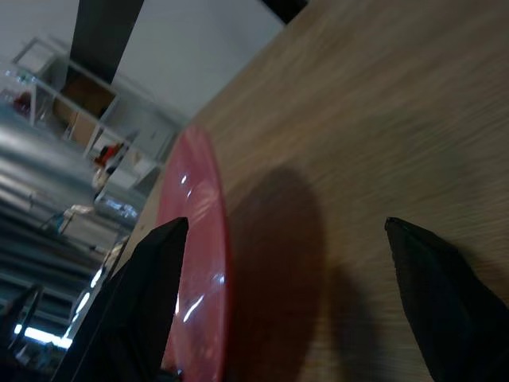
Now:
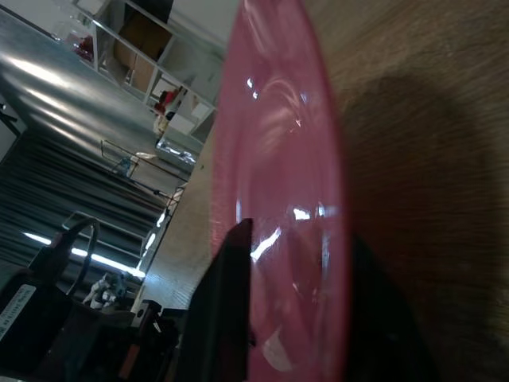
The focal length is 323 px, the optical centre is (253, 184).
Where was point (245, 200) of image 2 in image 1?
hidden
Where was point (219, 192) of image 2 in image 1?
hidden
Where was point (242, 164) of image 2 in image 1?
hidden
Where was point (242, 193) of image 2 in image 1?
hidden
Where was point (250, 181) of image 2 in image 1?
hidden
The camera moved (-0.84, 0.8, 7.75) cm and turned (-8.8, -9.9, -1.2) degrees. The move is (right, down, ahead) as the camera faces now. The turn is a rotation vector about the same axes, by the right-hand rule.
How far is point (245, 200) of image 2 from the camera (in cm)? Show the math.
Same point in image 1: hidden, so can't triangulate
Estimated depth ≈ 20.2 cm
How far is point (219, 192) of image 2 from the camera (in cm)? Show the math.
Same point in image 1: hidden, so can't triangulate
Estimated depth ≈ 23.0 cm
